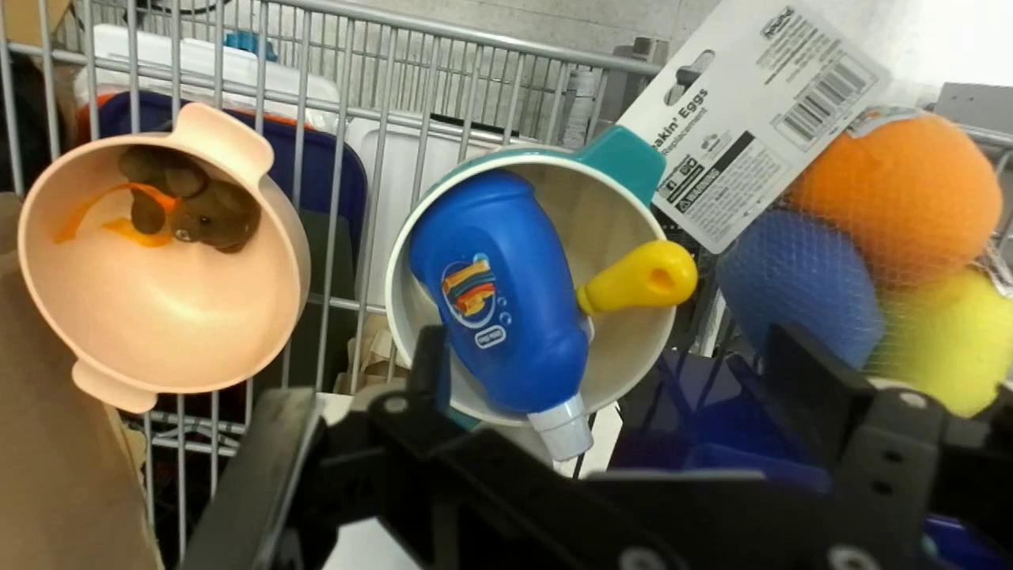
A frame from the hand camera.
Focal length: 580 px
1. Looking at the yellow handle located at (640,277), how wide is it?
Just about 2.4 cm.
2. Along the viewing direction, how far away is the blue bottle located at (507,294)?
That's 23.9 cm.
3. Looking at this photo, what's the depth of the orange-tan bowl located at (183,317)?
About 30.6 cm from the camera.
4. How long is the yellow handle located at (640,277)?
Roughly 4.7 cm at its longest.
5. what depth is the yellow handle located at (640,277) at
23.3 cm.
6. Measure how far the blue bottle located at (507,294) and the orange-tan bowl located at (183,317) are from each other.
Close to 18.4 cm.
